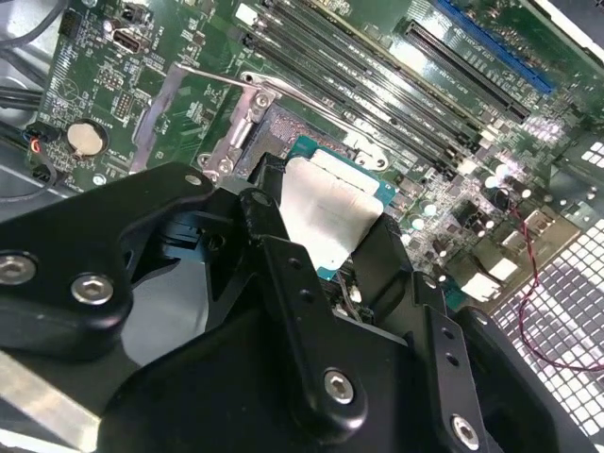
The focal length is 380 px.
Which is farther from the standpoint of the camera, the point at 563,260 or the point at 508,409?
the point at 563,260

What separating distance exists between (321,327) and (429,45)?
18.7cm

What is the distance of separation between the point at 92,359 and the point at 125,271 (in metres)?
0.016

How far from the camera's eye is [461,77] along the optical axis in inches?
8.28

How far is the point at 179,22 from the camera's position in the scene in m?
0.197

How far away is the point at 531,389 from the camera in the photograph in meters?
0.092

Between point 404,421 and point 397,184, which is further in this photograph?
point 397,184

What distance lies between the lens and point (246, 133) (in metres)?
0.221

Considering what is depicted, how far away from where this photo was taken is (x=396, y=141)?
0.756 feet

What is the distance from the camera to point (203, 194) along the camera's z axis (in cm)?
10.4

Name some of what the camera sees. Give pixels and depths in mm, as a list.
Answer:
- cpu (329, 207): 150 mm

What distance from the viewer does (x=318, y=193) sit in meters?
0.147

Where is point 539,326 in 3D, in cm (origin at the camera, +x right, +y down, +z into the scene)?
(14.2, 6.1, 22.1)

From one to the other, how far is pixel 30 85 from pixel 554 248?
0.340 metres

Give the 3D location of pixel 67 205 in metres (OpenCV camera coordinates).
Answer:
(-0.049, -0.004, 0.077)

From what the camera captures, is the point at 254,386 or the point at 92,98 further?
the point at 92,98

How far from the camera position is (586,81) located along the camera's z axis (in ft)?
0.534

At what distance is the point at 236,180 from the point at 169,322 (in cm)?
11.7
